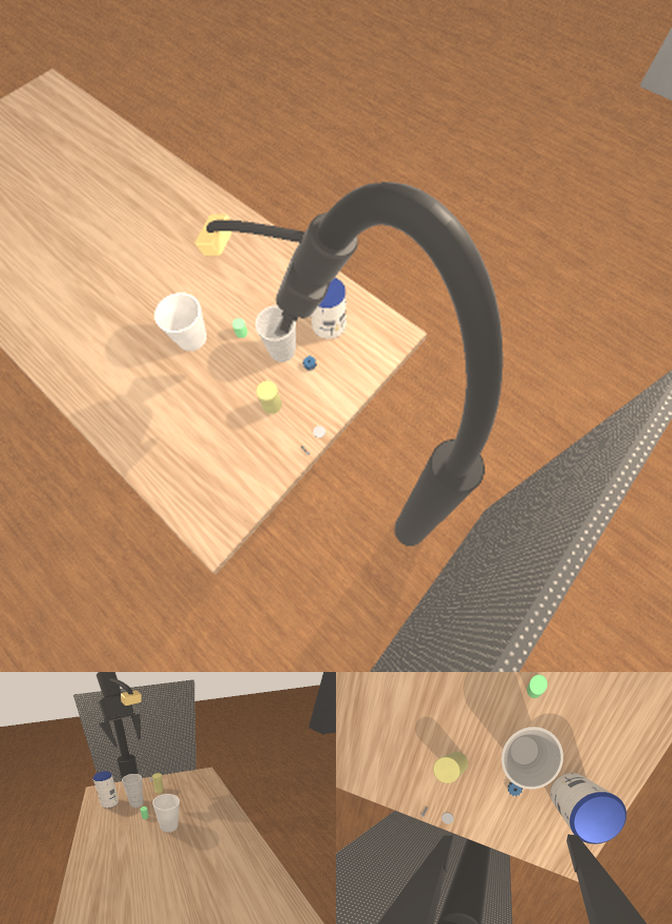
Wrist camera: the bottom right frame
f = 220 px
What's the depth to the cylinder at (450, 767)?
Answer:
28.4 centimetres
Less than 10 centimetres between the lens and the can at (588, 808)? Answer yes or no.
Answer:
no
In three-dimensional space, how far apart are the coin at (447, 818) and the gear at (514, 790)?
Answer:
12.9 centimetres
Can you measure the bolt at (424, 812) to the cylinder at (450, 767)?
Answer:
12.9 centimetres
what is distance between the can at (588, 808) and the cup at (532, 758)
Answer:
13.5 centimetres
